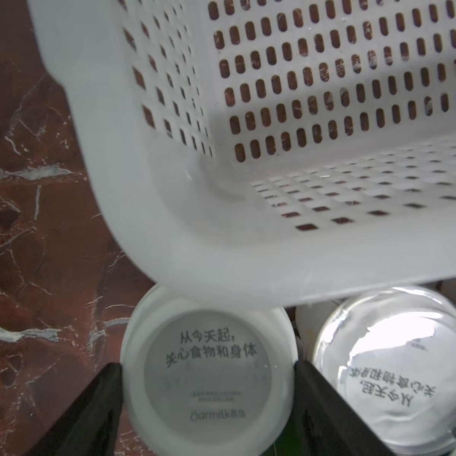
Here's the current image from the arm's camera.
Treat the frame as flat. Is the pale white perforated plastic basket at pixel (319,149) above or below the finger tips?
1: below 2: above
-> 2
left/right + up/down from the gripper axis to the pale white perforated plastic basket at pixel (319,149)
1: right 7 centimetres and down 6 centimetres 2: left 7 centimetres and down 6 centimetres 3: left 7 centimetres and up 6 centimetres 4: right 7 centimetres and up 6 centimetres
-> 4
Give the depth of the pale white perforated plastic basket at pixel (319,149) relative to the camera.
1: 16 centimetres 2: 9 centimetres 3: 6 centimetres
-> 1
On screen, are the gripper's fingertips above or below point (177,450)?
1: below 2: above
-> 2
